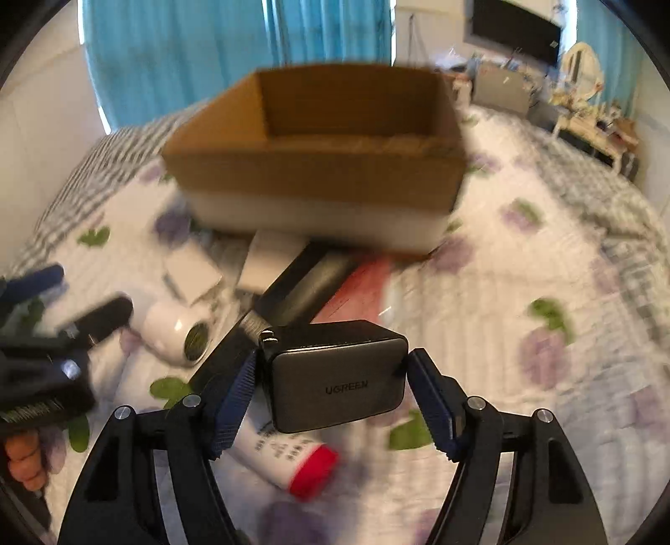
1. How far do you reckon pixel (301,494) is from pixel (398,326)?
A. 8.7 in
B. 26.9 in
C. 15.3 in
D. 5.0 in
D
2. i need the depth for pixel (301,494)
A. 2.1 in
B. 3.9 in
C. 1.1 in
B
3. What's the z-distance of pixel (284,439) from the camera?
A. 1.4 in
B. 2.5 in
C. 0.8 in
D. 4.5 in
D
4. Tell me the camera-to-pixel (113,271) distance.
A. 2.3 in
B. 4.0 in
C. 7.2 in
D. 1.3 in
C
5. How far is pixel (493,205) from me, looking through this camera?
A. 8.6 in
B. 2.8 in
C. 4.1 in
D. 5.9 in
A
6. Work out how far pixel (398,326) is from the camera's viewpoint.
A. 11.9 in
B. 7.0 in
B
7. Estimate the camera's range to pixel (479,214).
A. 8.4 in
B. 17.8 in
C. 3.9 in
A
